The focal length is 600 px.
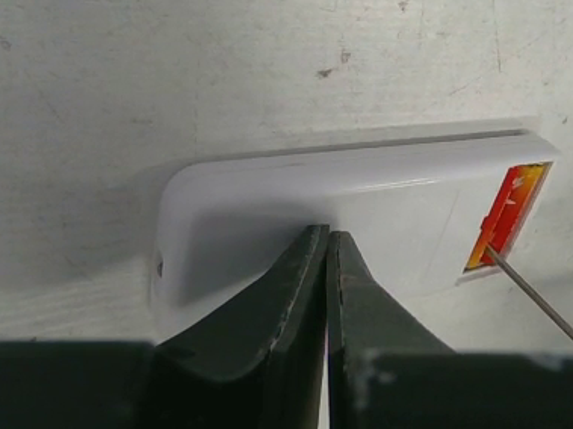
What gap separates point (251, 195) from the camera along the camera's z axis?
142 mm

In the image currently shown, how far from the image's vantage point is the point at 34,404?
34mm

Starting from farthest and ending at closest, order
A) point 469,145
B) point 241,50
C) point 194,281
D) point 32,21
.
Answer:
point 469,145, point 194,281, point 241,50, point 32,21

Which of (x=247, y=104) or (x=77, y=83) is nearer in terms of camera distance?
(x=77, y=83)

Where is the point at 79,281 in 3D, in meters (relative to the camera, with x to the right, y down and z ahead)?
(-0.049, 0.016, 0.149)

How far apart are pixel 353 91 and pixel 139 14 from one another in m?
0.058

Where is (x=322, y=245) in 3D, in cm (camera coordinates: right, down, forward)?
(0.8, 0.7, 13.0)

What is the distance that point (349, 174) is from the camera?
0.503 ft

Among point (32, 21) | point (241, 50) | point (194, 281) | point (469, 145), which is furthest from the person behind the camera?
point (469, 145)

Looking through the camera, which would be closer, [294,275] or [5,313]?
[294,275]

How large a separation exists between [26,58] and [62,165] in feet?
0.080

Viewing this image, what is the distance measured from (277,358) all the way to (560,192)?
19.5 centimetres

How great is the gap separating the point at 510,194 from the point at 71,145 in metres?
0.133

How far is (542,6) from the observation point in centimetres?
16.3

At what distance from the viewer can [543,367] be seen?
3.3 cm

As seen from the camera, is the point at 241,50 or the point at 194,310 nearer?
the point at 241,50

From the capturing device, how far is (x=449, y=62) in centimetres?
16.0

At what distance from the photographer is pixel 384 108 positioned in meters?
0.159

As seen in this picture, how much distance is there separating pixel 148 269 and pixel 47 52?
0.206 ft

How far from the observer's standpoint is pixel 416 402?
32 mm

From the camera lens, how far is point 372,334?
83 mm

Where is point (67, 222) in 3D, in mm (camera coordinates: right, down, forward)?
(-48, 2, 137)

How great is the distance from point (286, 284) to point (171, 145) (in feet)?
0.162
